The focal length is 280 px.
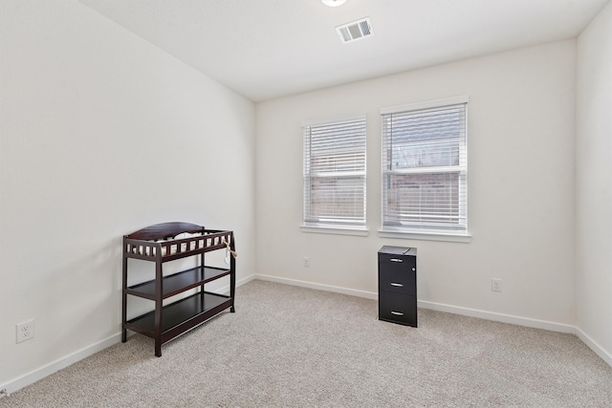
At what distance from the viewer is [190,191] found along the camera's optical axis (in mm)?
2896

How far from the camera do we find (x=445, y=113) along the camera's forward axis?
2824 millimetres

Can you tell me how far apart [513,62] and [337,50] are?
1611mm

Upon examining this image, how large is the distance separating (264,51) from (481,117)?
84.5 inches

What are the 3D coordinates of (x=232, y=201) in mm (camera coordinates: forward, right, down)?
(3502, -920, -36)

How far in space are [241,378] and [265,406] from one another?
1.00 ft

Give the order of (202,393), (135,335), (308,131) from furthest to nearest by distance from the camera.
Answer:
(308,131) > (135,335) > (202,393)

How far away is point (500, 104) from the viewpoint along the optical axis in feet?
8.47

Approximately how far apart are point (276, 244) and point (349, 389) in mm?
2277

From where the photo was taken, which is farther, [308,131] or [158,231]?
[308,131]

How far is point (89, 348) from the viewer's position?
203 cm

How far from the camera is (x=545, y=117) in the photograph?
243 centimetres

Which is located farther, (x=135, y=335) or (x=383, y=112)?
(x=383, y=112)

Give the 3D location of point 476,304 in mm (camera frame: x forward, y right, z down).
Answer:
(2703, 1658, 975)

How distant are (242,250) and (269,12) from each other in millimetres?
2662

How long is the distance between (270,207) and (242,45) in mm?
1999

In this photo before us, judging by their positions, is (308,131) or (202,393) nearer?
(202,393)

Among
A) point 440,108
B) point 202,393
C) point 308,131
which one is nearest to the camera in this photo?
point 202,393

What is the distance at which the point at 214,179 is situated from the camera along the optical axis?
321 cm

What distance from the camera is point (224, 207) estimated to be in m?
3.36

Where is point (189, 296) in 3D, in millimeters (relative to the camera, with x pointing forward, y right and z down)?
(2820, -1177, 940)

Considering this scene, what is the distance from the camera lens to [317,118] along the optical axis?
137 inches

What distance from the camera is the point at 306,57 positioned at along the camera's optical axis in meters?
2.70
